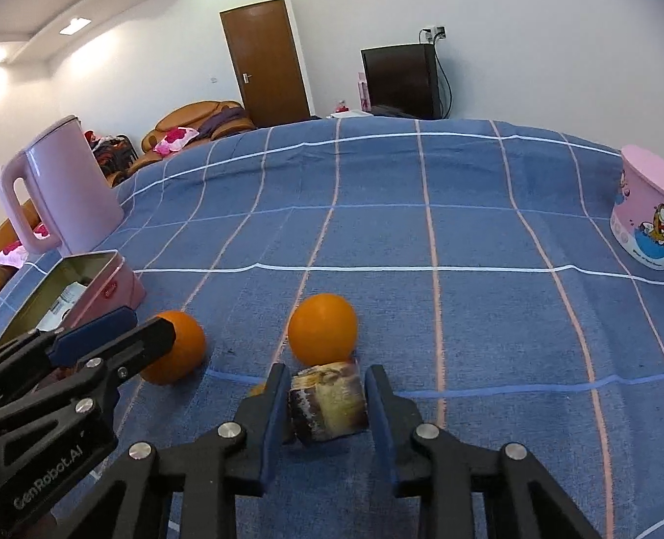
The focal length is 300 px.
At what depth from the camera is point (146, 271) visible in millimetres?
261

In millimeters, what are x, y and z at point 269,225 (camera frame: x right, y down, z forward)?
(-58, -41, 275)

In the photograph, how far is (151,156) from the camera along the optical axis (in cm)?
280.9

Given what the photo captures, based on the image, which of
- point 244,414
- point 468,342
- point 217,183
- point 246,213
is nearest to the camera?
point 244,414

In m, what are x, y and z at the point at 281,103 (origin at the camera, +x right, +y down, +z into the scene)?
(-0.697, -2.362, 3.752)

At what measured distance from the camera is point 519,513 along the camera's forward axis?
3.8 cm

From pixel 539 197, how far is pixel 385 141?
0.17m

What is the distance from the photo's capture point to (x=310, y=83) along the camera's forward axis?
3.57 metres

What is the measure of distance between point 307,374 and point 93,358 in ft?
0.30

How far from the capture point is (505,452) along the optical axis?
58 mm

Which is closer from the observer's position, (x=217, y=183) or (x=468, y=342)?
(x=468, y=342)

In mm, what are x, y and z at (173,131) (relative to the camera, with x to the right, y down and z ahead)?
(-1809, -1649, 2888)

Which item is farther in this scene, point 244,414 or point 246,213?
point 246,213

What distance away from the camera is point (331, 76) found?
2800 millimetres

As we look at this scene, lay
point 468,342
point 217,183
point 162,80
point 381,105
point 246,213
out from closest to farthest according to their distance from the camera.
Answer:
point 468,342
point 246,213
point 217,183
point 381,105
point 162,80

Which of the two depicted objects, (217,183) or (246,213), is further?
(217,183)

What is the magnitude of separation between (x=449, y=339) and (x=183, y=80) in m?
4.40

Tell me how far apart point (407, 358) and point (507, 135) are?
0.27 m

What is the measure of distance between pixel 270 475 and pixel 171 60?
450.4 centimetres

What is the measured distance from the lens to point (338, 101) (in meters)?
2.93

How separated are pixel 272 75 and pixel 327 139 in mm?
4148

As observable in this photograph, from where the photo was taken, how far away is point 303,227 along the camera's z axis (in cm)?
26.2

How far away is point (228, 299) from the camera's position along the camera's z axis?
0.20 metres
